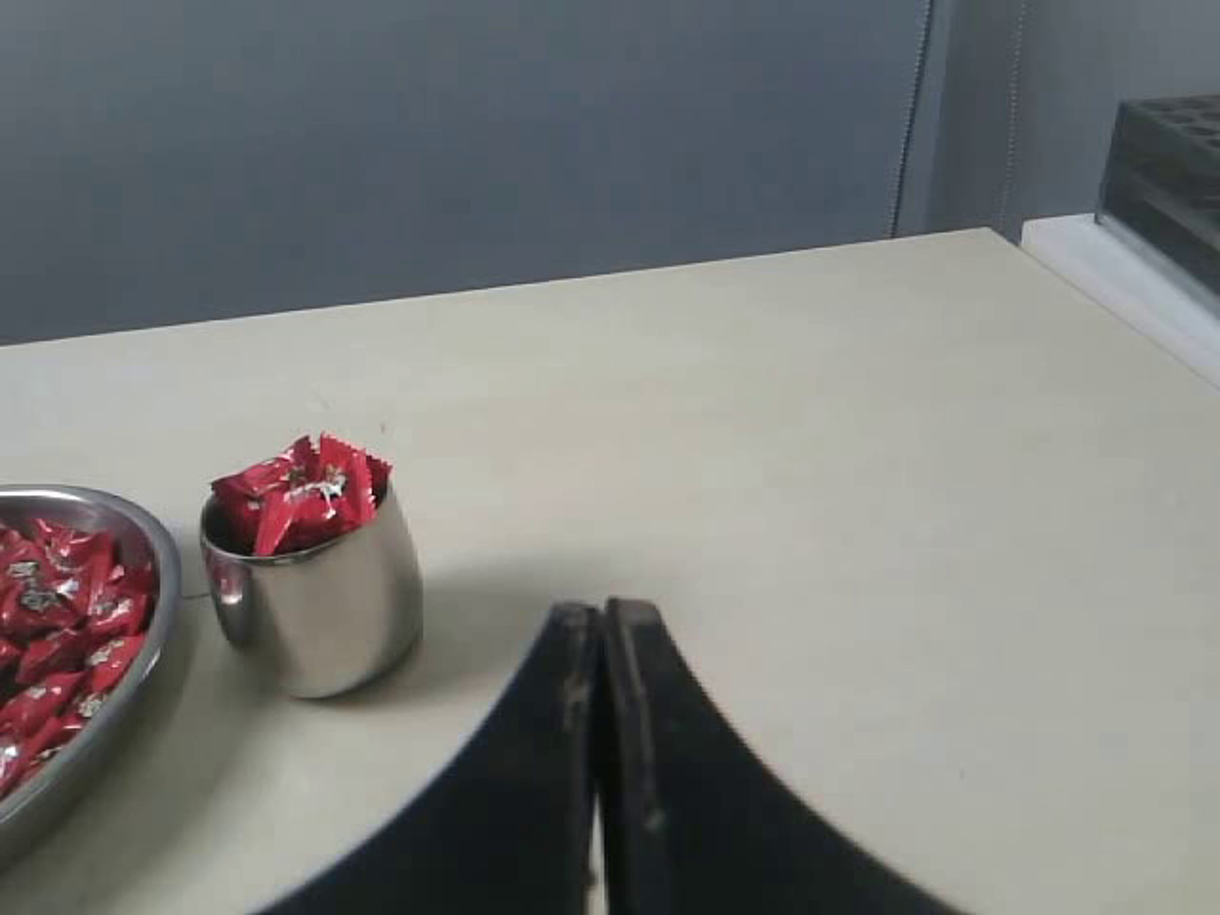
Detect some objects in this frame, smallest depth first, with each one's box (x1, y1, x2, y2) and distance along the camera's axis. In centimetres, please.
round metal tray: [0, 486, 181, 865], 28.8 cm
red wrapped candy: [214, 433, 391, 557], 32.7 cm
stainless steel cup: [200, 486, 421, 698], 32.8 cm
red wrapped candy: [13, 717, 74, 787], 33.2 cm
red wrapped candy: [61, 692, 107, 732], 34.4 cm
red wrapped candy: [84, 635, 145, 694], 35.3 cm
red wrapped candy: [15, 629, 90, 686], 36.7 cm
red wrapped candy: [86, 585, 149, 644], 36.8 cm
red wrapped candy: [107, 562, 158, 595], 38.4 cm
red wrapped candy: [48, 538, 114, 616], 39.1 cm
red wrapped candy: [32, 518, 116, 572], 41.0 cm

